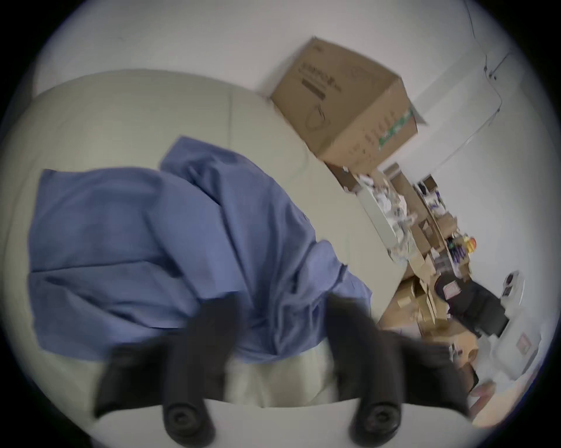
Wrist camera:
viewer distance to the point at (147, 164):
0.213 m
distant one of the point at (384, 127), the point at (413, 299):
The point at (413, 299)
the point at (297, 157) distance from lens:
0.527 m
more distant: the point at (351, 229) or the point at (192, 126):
The point at (351, 229)
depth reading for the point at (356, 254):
0.439 m
